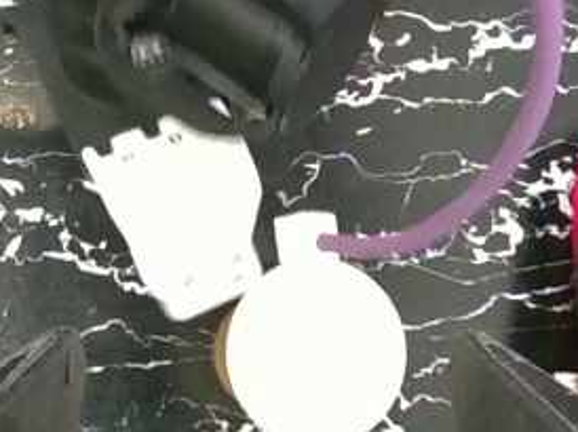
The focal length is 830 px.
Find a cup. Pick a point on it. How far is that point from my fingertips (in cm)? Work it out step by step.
Where the fingertips would meet: pixel (264, 348), depth ~ 14.9 cm
Cup: pixel (311, 348), depth ~ 38.8 cm
Ahead = object depth - fingertip depth = 38.8 - 14.9 = 23.9 cm
Right of the fingertips ~ 1.9 cm
Down from the fingertips ~ 3.1 cm
Distance = sqrt(ahead**2 + right**2 + down**2) = sqrt(23.9**2 + 1.9**2 + 3.1**2) = 24.2 cm
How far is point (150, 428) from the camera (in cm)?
45.4
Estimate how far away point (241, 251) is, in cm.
31.7
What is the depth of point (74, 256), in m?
0.456
